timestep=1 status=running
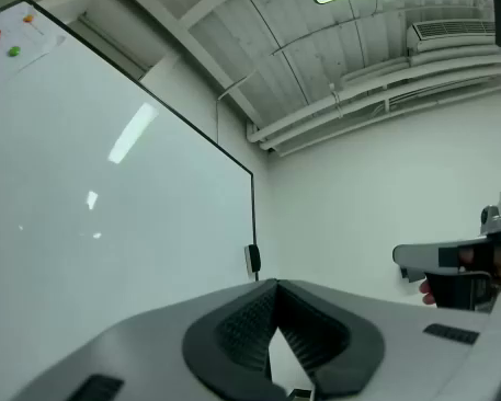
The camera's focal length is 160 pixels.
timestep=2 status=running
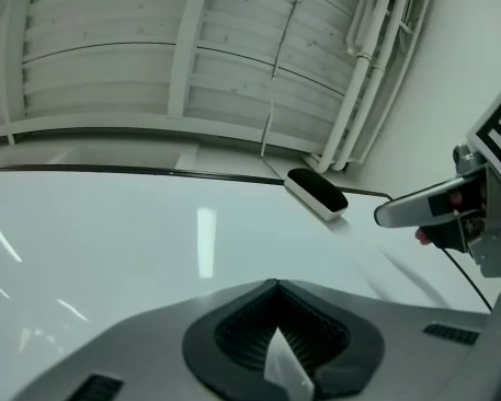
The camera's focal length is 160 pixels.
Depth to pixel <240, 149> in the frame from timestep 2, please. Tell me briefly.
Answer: 137.1 cm.
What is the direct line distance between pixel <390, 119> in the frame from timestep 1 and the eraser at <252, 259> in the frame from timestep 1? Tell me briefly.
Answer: 200.2 cm or so.
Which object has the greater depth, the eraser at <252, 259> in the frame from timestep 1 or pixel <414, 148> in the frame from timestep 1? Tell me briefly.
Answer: It's pixel <414, 148> in the frame from timestep 1.
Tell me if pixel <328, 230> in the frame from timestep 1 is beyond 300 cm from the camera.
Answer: no
